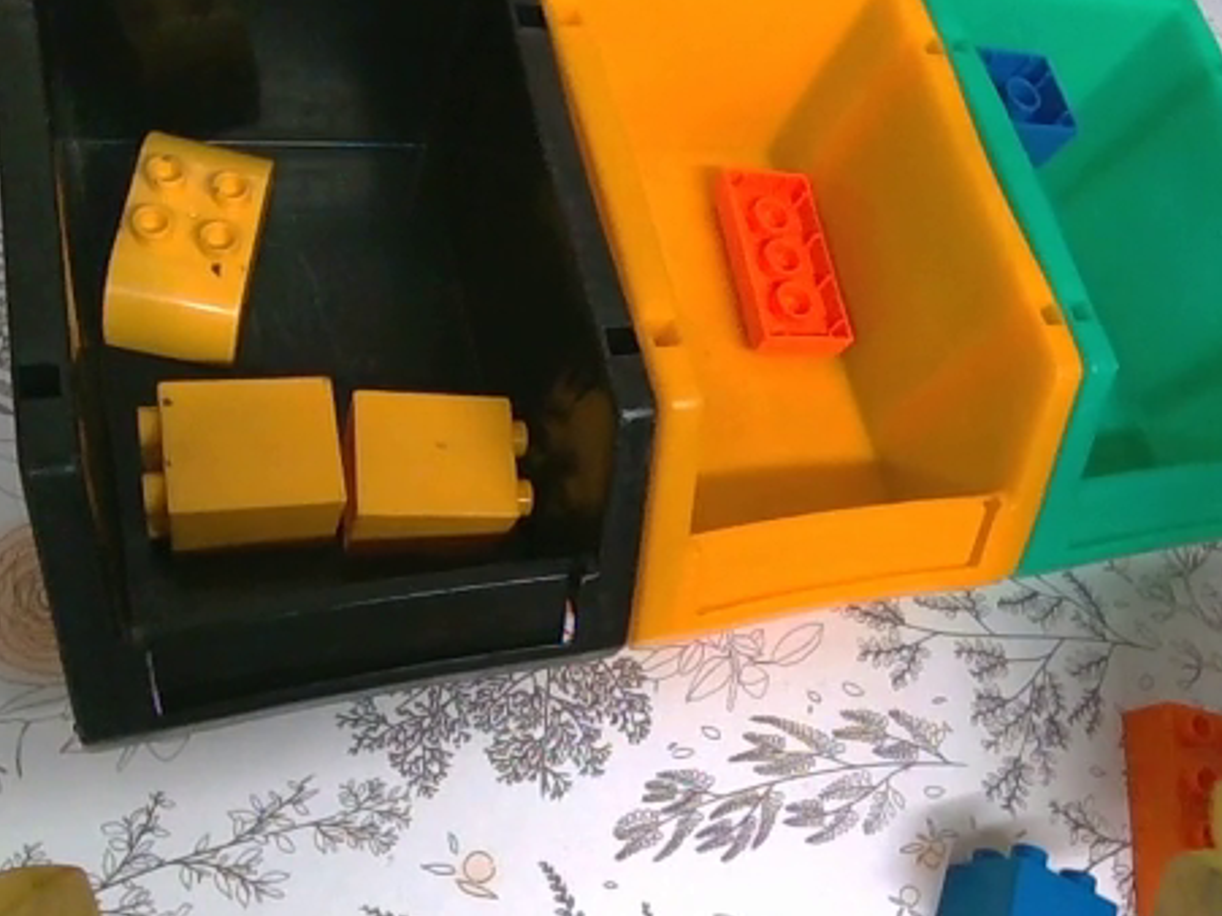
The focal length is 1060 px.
Question: Which is the more compact object in reality, the yellow-orange lego located at <196, 201> or the yellow-orange bin located at <876, 467>?
(A) the yellow-orange bin
(B) the yellow-orange lego
Answer: B

Question: Would a person carrying the yellow-orange lego located at <196, 201> over to the yellow-orange bin located at <876, 467> have to move it toward the right or the left side of the photo?
(A) right
(B) left
Answer: A

Question: The blue brick located at <1025, 914> is the destination. Which way should the yellow-orange lego located at <196, 201> be pushed: left or right?
(A) right
(B) left
Answer: A

Question: Picture-wise, is the blue brick located at <1025, 914> up or down from the yellow-orange lego located at <196, 201>?
(A) up
(B) down
Answer: B

Question: The yellow-orange bin located at <876, 467> stays where it is. Does the blue brick located at <1025, 914> need to move up or down in the image to get there?
(A) up
(B) down
Answer: A

